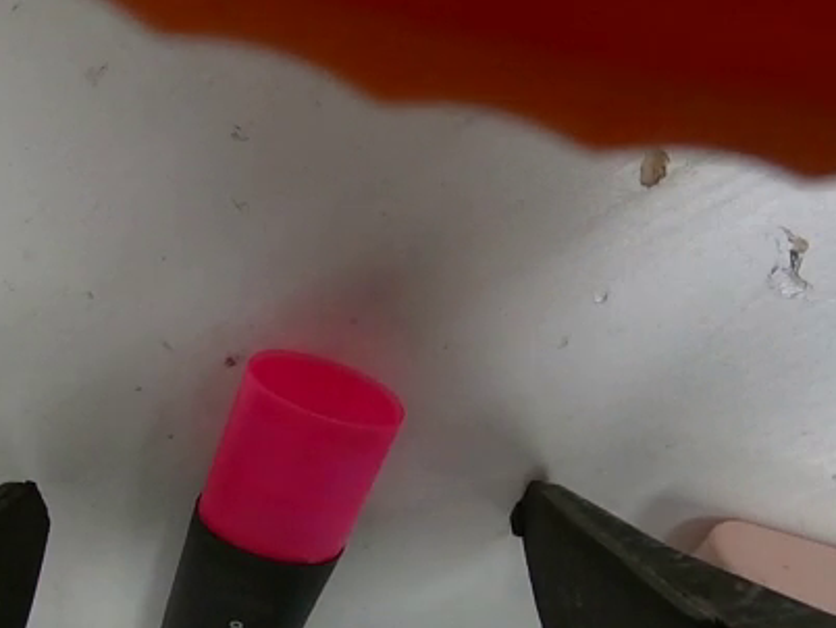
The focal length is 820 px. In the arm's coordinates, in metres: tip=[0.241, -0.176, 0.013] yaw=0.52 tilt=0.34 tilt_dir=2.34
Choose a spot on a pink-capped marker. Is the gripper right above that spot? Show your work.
Pink-capped marker: at (310, 431)
Where the gripper would land: (281, 499)
Gap right in the image ≈ 0.008 m
Gap up in the image ≈ 0.026 m
Image right, in the arm's axes = (cos(yaw), sin(yaw)) = (cos(0.52), sin(0.52)) = (0.868, 0.497)
Image up, in the arm's axes = (-sin(yaw), cos(yaw)) = (-0.497, 0.868)
Move = gap right × image right + gap up × image up = 0.008 × (0.868, 0.497) + 0.026 × (-0.497, 0.868) = (-0.006, 0.027) m
Goal = tip + move = (0.241, -0.176) + (-0.006, 0.027) = (0.235, -0.149) m
Distance to move = √((-0.006)² + 0.027²) = 0.028 m
Lined up (within 0.02 m)? 0.028 ≥ 0.02, so no
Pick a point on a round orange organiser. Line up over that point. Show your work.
Round orange organiser: at (795, 34)
Where the gripper would land: (281, 499)
Gap right in the image ≈ 0.069 m
Gap up in the image ≈ 0.079 m
Image right, in the arm's axes = (cos(yaw), sin(yaw)) = (cos(0.52), sin(0.52)) = (0.868, 0.497)
Image up, in the arm's axes = (-sin(yaw), cos(yaw)) = (-0.497, 0.868)
Move = gap right × image right + gap up × image up = 0.069 × (0.868, 0.497) + 0.079 × (-0.497, 0.868) = (0.021, 0.103) m
Goal = tip + move = (0.241, -0.176) + (0.021, 0.103) = (0.262, -0.073) m
Distance to move = √(0.021² + 0.103²) = 0.105 m
Lined up to begin with (within 0.02 m)? 0.105 ≥ 0.02, so no
